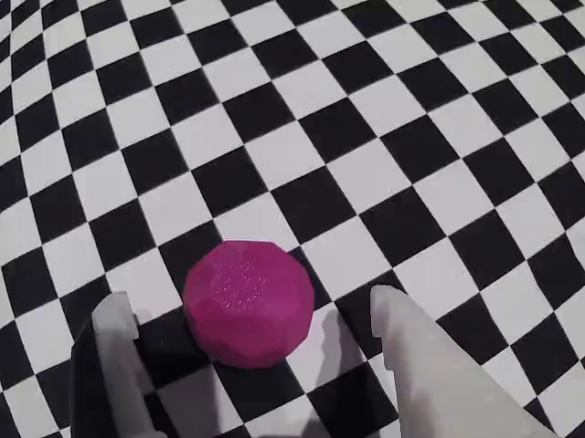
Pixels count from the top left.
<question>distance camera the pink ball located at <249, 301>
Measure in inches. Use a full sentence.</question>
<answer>The pink ball located at <249, 301> has a depth from the camera of 4.4 inches.</answer>
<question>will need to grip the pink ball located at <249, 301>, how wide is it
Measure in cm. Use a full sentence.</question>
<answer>The breadth of the pink ball located at <249, 301> is about 3.3 centimeters.</answer>
